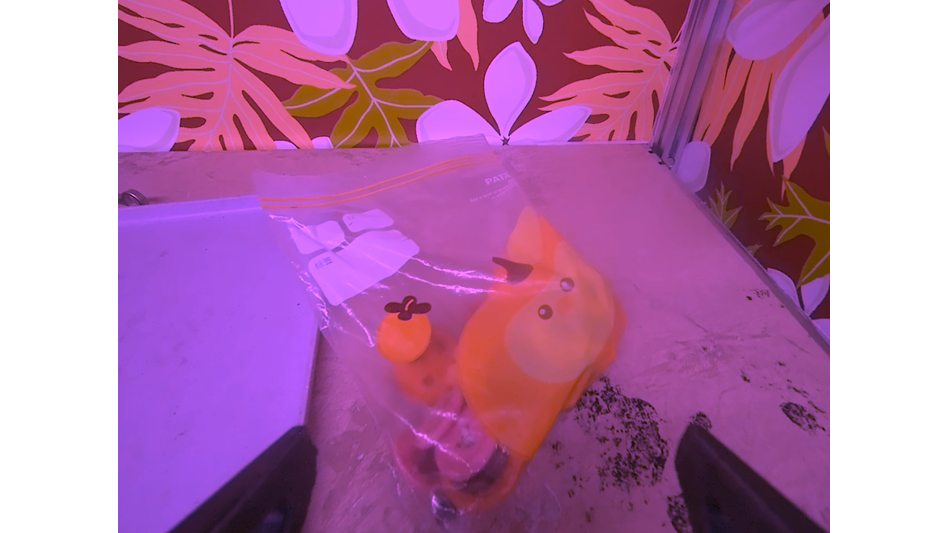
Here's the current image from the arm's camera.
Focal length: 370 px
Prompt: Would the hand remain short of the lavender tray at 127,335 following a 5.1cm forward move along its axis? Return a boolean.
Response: True

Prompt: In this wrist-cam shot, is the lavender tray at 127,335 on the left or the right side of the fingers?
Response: Left

